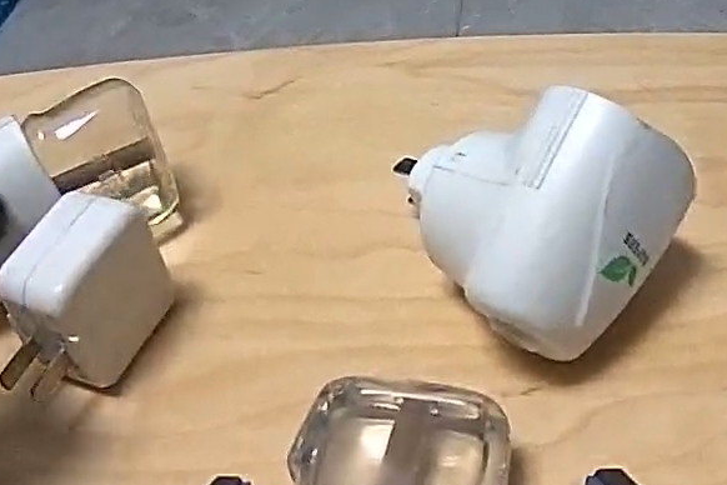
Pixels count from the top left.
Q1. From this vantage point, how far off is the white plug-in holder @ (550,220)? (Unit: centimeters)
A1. 19.8 centimeters.

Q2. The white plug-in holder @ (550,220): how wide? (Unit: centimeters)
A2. 5.4 centimeters.

